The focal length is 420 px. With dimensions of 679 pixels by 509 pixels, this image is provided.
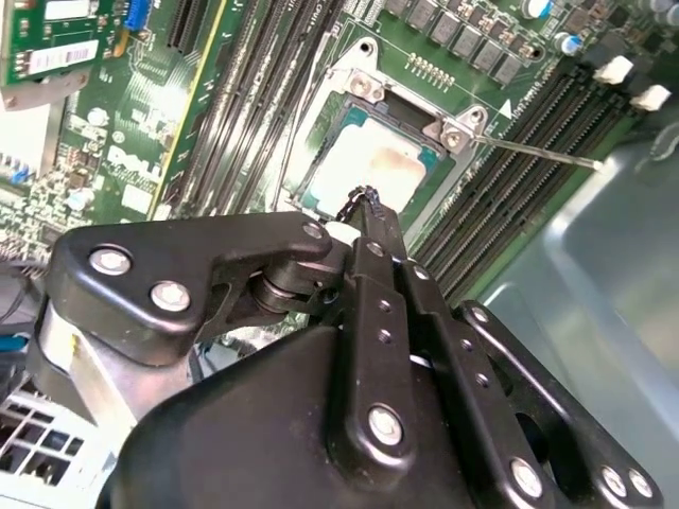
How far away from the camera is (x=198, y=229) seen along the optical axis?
92 millimetres

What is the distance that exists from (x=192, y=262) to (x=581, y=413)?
0.316 feet

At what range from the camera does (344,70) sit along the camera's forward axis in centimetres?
17.5

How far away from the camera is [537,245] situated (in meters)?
0.211

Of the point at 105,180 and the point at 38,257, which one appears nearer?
the point at 105,180

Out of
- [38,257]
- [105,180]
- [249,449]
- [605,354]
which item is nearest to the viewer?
[249,449]

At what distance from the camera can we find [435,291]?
0.405 feet

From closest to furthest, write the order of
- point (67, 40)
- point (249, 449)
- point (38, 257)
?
point (249, 449) < point (67, 40) < point (38, 257)

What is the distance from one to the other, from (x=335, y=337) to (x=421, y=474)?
0.100ft

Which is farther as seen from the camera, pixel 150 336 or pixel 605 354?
pixel 605 354

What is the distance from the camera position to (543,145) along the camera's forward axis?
188mm

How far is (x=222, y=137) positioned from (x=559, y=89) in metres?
0.147

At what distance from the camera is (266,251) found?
0.328 feet

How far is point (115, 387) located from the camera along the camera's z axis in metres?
0.064

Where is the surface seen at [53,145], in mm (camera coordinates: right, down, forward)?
(-133, -49, 195)

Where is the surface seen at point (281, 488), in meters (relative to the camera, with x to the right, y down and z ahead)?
(-0.007, 0.031, 0.055)

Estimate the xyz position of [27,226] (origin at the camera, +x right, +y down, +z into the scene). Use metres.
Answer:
(-0.167, -0.013, 0.223)

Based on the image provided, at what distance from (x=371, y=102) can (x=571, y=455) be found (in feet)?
0.477

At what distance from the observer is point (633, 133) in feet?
0.602

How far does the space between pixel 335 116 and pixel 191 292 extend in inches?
5.17

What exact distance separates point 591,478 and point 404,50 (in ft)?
0.514

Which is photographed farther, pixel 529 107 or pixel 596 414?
pixel 529 107

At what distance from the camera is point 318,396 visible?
0.072m
